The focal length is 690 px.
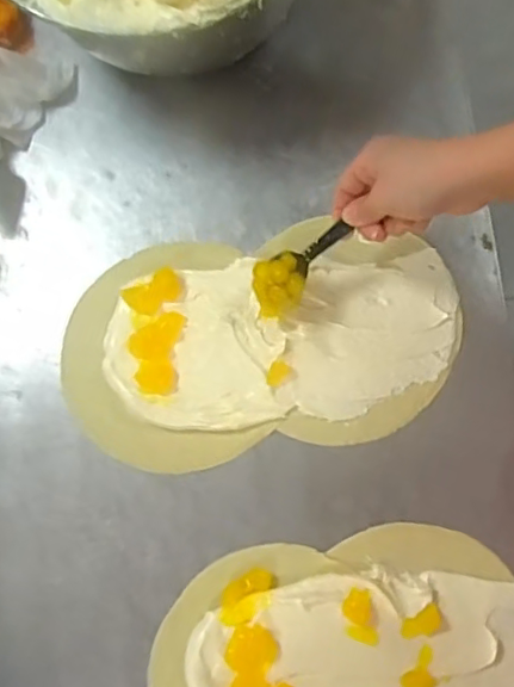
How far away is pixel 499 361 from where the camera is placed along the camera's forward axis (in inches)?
21.43

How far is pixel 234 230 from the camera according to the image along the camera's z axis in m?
0.560

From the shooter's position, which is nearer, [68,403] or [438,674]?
[438,674]

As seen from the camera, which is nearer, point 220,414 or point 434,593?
point 434,593

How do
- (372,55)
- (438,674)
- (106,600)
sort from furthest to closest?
(372,55) → (106,600) → (438,674)

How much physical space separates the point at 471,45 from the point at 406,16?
921 millimetres

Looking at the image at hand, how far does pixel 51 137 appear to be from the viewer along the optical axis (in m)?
0.604

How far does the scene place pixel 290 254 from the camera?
506 mm

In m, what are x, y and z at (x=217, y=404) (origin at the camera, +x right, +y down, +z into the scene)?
(-0.026, 0.047, 0.518)

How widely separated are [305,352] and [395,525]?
5.64 inches

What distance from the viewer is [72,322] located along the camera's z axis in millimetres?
560

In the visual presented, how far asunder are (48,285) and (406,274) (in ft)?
0.913

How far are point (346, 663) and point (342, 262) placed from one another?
292 millimetres

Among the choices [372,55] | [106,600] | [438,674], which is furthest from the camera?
[372,55]

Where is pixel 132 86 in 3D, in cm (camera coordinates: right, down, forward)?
(-9.7, -20.9, 59.7)

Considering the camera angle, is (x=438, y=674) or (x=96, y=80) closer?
(x=438, y=674)

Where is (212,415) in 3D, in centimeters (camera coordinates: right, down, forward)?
(-2.9, 5.4, 51.6)

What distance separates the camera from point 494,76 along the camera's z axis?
1.384 metres

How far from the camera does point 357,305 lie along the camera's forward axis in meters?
0.527

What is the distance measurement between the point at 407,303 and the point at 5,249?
0.318 meters

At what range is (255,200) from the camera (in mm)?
563

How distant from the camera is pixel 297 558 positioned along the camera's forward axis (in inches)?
19.09

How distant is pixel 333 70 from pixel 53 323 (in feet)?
1.026
